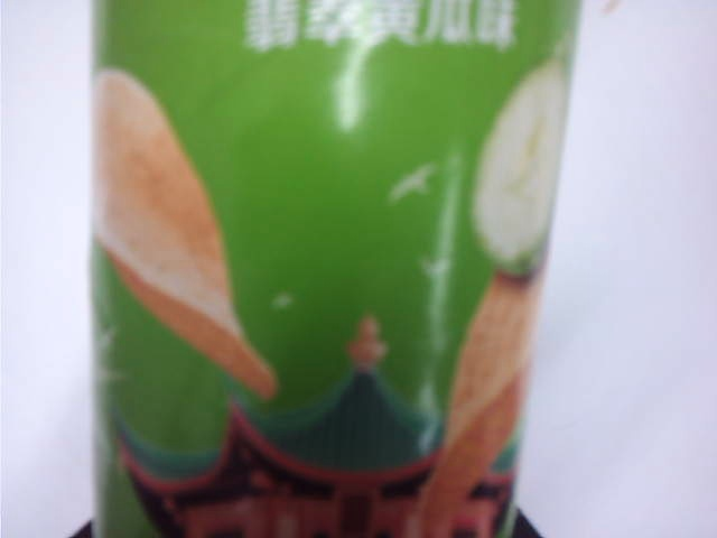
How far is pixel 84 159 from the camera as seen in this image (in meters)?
0.149

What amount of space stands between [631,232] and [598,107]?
37mm

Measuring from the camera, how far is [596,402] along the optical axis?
0.515 ft

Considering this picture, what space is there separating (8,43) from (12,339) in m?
0.087

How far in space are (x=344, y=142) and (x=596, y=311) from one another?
135 millimetres

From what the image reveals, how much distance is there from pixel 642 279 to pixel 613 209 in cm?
2.3

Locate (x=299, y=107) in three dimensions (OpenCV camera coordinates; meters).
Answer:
(-0.005, -0.013, 0.040)

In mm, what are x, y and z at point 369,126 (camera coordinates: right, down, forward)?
(0, -12, 41)

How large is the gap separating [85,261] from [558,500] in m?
0.163

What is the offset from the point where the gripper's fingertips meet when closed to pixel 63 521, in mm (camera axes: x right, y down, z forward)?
(-89, 43, 69)

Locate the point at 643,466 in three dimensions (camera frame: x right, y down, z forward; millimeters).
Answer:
(86, 61, 160)

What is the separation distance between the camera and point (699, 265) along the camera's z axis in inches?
5.95

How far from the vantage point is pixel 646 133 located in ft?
0.479

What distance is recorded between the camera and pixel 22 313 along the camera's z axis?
155 millimetres

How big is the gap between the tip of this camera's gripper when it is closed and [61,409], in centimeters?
10.8

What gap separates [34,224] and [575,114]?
0.161 m

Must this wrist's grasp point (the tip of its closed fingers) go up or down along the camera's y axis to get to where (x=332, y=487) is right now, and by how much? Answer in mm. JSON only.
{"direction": "up", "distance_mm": 20}

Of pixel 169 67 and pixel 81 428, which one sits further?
pixel 81 428

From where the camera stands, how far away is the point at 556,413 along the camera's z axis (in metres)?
0.158

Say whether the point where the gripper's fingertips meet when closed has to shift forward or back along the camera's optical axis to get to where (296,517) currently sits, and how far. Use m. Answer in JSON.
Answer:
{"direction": "back", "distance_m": 0.052}

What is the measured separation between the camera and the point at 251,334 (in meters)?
0.042

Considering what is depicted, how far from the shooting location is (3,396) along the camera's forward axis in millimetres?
159

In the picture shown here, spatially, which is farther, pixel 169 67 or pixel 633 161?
pixel 633 161

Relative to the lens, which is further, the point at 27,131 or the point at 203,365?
the point at 27,131

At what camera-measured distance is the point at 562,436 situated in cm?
15.9
